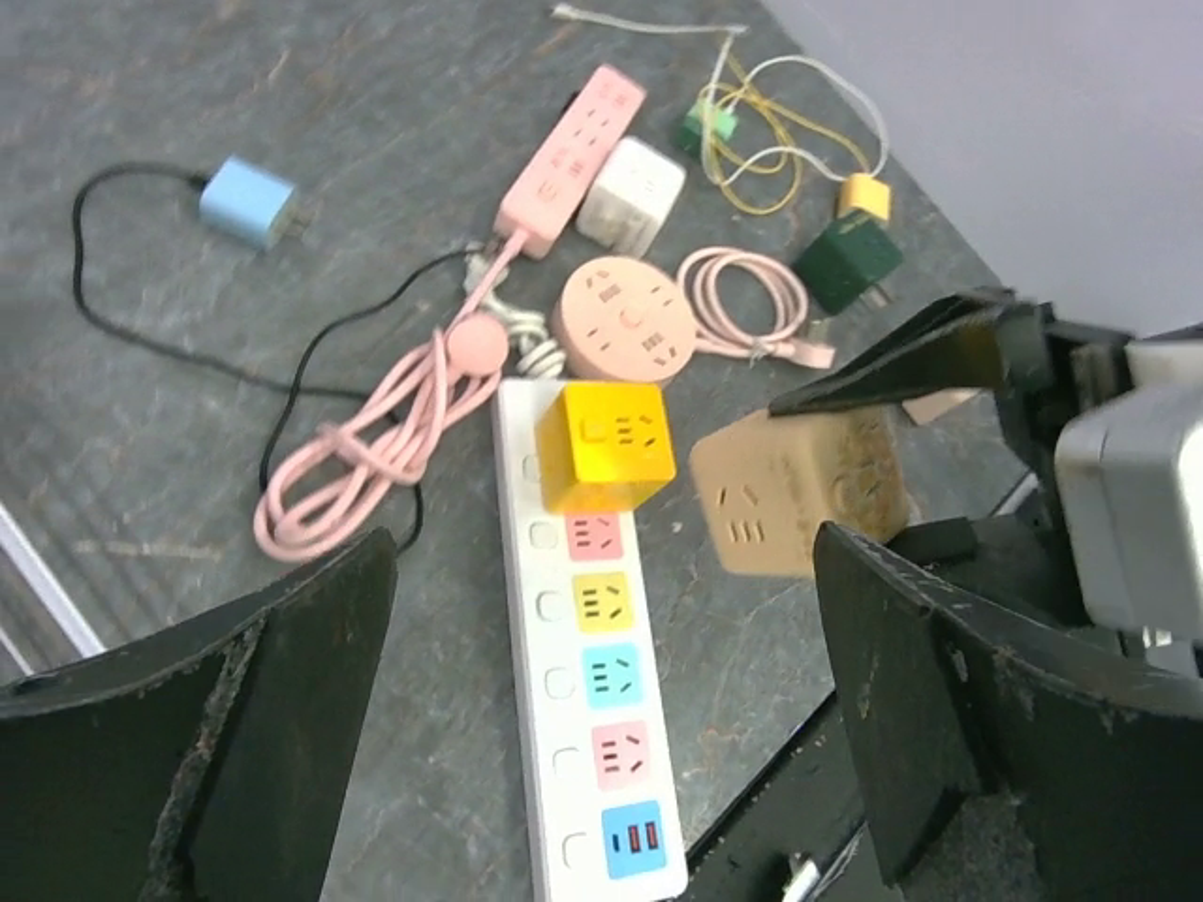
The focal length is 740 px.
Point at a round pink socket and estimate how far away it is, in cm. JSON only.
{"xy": [478, 342], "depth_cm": 44.3}
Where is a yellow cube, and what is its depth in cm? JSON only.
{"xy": [604, 436], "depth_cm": 39.9}
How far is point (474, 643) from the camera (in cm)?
42.3
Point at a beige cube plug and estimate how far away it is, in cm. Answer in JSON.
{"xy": [775, 478], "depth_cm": 25.9}
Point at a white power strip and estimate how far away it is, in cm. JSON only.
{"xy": [604, 818], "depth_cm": 38.3}
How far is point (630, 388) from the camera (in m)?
0.418
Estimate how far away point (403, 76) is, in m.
0.560
